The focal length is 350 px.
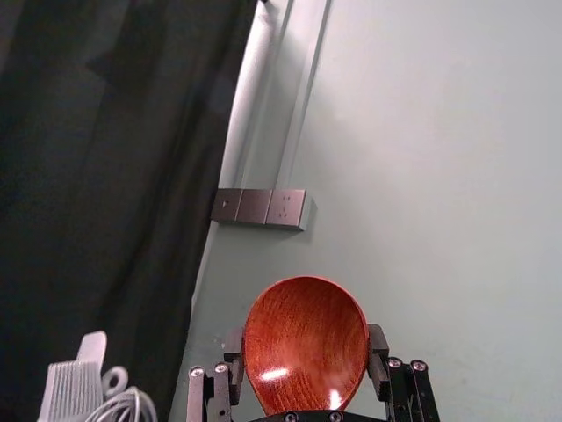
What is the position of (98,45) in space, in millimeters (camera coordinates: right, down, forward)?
(-392, -360, 740)

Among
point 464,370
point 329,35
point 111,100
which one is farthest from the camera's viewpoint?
point 329,35

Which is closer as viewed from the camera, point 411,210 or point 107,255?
point 411,210

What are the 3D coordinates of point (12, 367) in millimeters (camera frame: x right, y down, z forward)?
(-504, 292, 646)

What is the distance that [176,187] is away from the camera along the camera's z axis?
85.8 centimetres

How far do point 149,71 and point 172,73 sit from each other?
2.34 inches

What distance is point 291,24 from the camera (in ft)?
3.40

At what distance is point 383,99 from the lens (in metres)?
0.81

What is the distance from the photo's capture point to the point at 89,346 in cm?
25.3

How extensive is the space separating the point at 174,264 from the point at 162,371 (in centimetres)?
24.7

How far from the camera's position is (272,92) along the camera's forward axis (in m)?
0.98

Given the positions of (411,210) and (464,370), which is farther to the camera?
(411,210)

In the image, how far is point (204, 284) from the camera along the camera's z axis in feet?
2.89

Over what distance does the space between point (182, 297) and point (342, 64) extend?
718 mm

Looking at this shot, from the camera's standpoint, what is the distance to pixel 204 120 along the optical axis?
917 millimetres

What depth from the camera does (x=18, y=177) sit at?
640mm

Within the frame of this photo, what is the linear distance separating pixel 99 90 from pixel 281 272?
1.846ft

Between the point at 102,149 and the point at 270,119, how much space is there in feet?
1.42

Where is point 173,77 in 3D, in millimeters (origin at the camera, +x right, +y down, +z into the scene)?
(-268, -336, 863)

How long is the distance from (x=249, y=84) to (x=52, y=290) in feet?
2.36

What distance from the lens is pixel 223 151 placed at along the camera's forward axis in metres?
0.95

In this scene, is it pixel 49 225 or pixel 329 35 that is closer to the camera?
pixel 49 225

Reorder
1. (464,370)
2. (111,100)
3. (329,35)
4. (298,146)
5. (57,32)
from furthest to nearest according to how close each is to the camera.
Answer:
1. (329,35)
2. (298,146)
3. (111,100)
4. (57,32)
5. (464,370)
